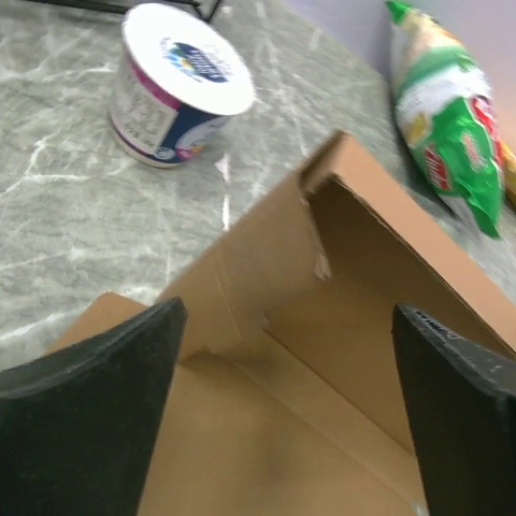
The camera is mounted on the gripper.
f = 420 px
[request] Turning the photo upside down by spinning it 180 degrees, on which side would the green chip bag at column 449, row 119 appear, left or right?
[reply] Left
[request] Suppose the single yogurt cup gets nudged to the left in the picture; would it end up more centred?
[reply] No
